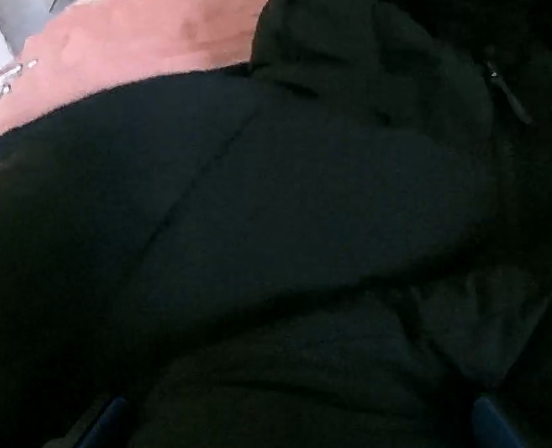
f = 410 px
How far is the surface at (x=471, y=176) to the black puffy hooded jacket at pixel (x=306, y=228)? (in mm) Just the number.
71
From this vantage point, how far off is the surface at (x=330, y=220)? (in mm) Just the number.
134
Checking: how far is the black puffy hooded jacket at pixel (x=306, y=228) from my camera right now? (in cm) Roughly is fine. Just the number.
13
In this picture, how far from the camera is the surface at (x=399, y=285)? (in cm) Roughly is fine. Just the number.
12
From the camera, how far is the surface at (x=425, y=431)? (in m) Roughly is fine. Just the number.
0.09
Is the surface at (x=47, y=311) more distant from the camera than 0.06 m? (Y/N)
Y.
